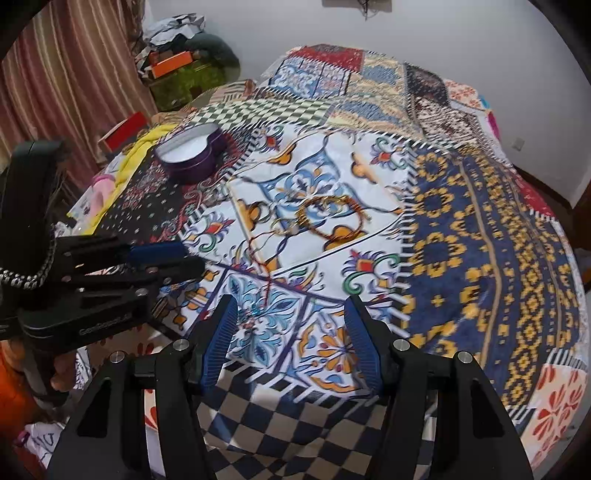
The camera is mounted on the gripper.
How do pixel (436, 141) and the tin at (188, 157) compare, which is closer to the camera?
tin at (188, 157)
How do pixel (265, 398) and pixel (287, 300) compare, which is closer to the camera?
pixel (265, 398)
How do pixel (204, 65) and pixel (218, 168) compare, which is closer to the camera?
pixel (218, 168)
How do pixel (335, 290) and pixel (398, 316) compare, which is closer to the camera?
pixel (398, 316)
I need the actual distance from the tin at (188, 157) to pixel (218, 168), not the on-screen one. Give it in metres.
0.043
